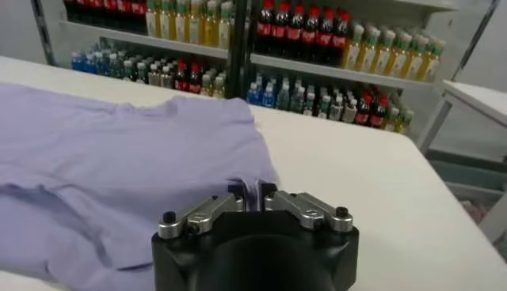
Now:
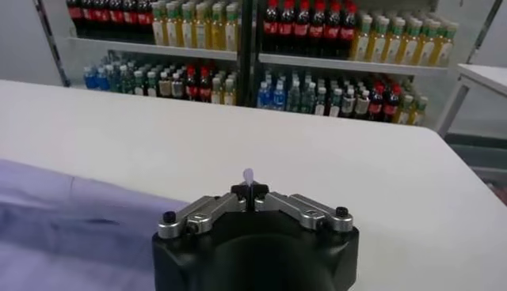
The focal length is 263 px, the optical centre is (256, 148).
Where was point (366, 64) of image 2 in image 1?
[355, 73]
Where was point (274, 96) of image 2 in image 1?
[263, 98]
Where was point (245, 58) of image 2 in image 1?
[236, 57]
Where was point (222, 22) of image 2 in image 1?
[216, 19]
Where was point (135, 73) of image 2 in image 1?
[125, 63]
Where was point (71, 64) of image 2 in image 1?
[60, 48]
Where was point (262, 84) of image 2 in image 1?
[252, 84]
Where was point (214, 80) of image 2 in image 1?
[204, 76]
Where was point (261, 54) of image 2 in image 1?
[252, 55]
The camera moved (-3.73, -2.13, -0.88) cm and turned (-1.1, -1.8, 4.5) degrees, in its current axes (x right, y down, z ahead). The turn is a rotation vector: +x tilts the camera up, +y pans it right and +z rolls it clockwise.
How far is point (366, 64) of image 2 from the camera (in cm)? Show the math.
In image 1: (355, 73)
Lens distortion: small
Corrected for the turn = (355, 73) rotated by (1.1, 1.8, -4.5) degrees = (359, 59)
Shift in x = 359 - 366 = -7 px, too small to triangulate
Depth ~ 122.9 cm
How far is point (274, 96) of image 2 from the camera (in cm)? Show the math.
In image 1: (263, 98)
Lens distortion: small
Corrected for the turn = (263, 98) rotated by (1.1, 1.8, -4.5) degrees = (267, 92)
Shift in x = 267 - 274 = -7 px, too small to triangulate
Depth ~ 137.0 cm
